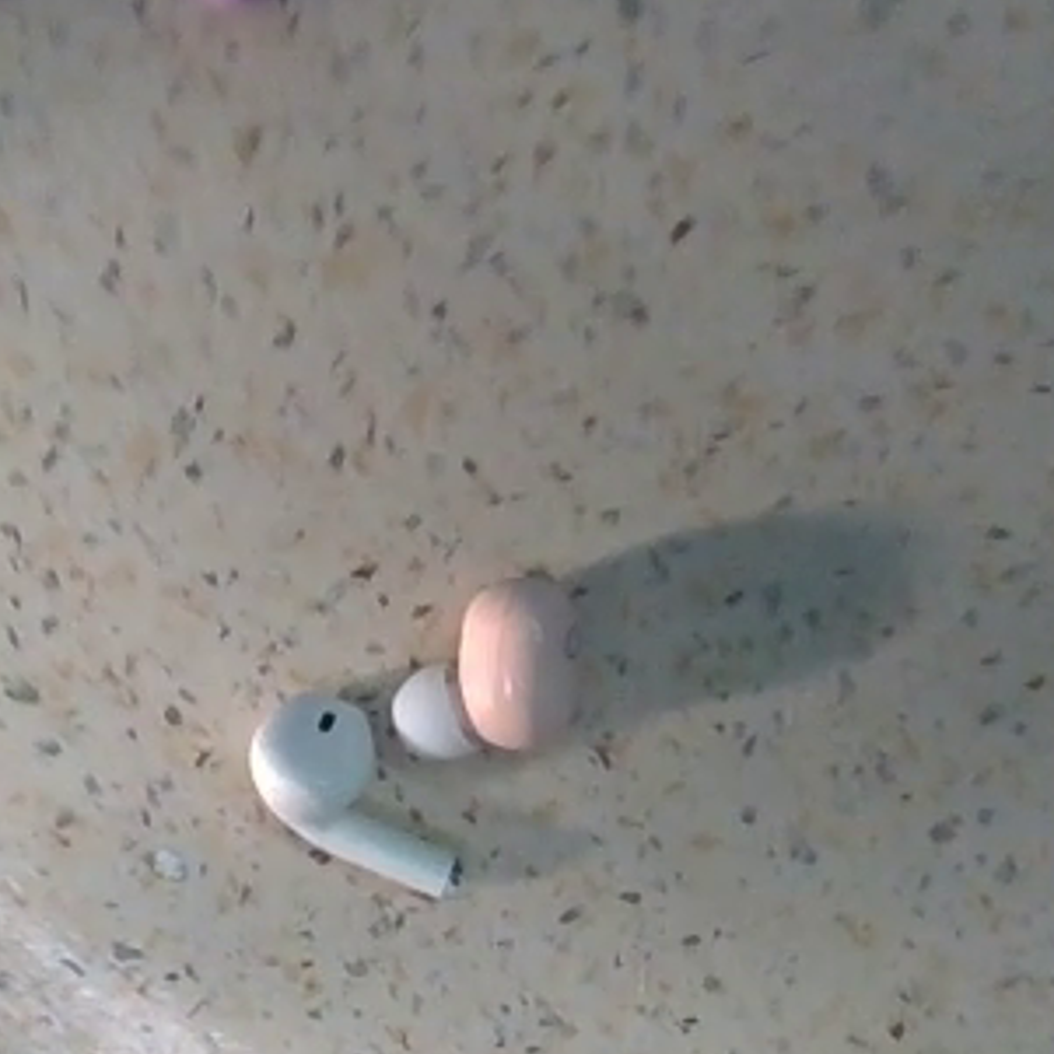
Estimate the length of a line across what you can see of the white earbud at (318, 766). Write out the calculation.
True size: about 2.7 cm
Opposite edges: (280, 705), (389, 876)
Size in the image = sqrt((389 - 280)^2 + (876 - 705)^2) = 203 px
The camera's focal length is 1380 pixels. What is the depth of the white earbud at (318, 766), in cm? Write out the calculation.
Depth = focal length * true size / size in the image = 1380 * 2.7 / 203 = 18.4 cm
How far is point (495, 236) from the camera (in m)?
0.178
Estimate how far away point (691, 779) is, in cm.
18.1
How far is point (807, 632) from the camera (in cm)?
17.9
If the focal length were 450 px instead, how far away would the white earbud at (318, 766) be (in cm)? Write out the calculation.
Depth = focal length * true size / size in the image = 450 * 2.7 / 203 = 6.0 cm
